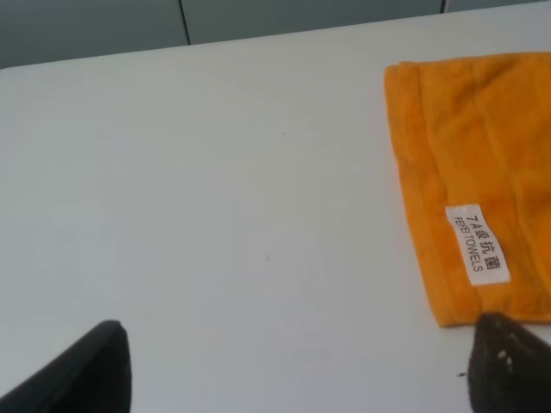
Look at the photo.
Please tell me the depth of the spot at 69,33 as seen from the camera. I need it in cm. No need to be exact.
About 78 centimetres.
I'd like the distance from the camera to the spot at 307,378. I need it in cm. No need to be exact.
That's 39 centimetres.
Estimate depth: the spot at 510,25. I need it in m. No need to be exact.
0.65 metres or so.
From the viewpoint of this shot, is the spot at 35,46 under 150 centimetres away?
Yes
